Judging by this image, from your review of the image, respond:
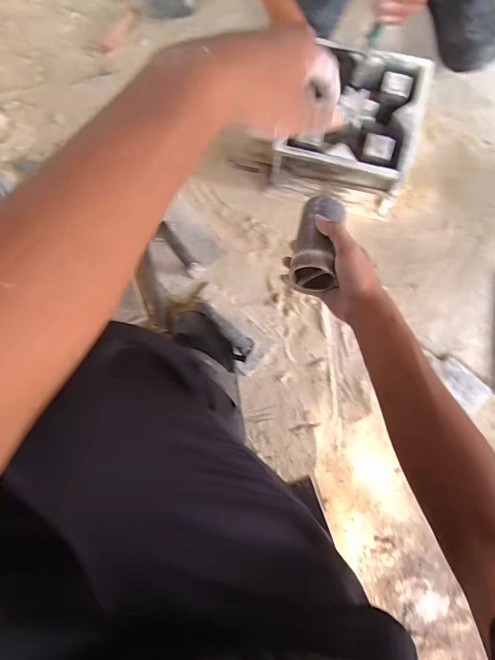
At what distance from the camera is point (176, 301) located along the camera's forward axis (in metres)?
0.711

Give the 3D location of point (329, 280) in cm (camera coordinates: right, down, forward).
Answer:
(10.1, -6.1, 45.7)

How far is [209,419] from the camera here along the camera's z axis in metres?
0.272

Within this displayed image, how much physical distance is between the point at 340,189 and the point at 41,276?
65.2 cm

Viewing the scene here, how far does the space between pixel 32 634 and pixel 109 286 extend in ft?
0.914

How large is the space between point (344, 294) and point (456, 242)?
41.0 cm

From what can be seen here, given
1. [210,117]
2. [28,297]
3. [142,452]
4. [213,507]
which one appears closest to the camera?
[28,297]

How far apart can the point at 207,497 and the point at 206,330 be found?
0.438 meters

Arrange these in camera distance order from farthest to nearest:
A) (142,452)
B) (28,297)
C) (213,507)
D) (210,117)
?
(213,507), (142,452), (210,117), (28,297)

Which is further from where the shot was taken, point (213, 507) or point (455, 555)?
point (455, 555)

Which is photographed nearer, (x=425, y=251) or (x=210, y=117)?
(x=210, y=117)

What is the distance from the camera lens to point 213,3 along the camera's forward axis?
32.62 inches

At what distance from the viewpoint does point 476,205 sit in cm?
71.6

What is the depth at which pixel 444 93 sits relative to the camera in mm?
752

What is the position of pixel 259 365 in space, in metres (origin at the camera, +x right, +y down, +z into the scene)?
(0.023, 0.068, 0.705)

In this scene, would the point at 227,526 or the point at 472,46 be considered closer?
the point at 227,526

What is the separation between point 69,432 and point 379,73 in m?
0.729

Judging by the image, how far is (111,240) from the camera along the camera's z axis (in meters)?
0.184

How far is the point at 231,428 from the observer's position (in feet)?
2.159

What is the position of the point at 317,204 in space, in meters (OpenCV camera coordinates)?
(0.089, -0.159, 0.467)

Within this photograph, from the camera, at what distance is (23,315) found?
15.4cm

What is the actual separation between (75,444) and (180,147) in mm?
182

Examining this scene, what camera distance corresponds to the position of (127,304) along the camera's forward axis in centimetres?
69.8
